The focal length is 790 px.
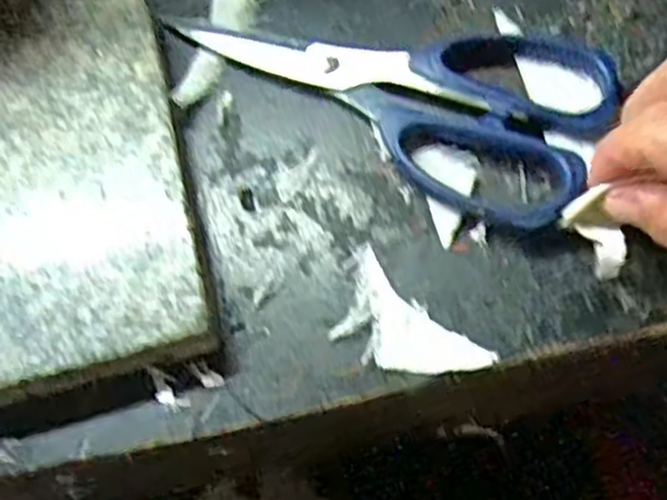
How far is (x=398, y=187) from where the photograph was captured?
0.298 metres

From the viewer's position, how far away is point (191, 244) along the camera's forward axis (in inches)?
11.04

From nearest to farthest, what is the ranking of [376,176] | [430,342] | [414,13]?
[430,342]
[376,176]
[414,13]

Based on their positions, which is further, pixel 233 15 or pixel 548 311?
pixel 233 15

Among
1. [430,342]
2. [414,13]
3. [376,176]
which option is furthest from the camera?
[414,13]

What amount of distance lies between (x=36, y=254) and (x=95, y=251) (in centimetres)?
2.2

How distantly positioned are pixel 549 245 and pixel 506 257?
1.7cm

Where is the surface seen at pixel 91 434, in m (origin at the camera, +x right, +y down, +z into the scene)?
(-0.084, 0.064, 0.273)

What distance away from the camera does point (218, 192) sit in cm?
30.9

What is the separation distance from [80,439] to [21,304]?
0.168 ft

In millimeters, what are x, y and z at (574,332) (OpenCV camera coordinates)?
(81, 28, 266)

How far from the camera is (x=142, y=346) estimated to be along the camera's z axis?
266 mm

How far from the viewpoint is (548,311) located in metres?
0.270

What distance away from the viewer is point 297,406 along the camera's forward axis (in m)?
0.269

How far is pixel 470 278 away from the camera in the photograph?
0.919 ft

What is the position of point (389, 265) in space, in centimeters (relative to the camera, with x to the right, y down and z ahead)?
(2.0, 0.6, 28.5)

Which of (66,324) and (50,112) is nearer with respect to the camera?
(66,324)

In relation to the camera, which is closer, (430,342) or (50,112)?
(430,342)

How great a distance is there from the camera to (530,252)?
28.3 centimetres

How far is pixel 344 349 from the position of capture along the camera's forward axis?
27.4 cm

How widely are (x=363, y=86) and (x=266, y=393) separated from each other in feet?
0.416

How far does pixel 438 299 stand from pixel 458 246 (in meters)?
0.022

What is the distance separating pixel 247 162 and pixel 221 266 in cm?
4.5
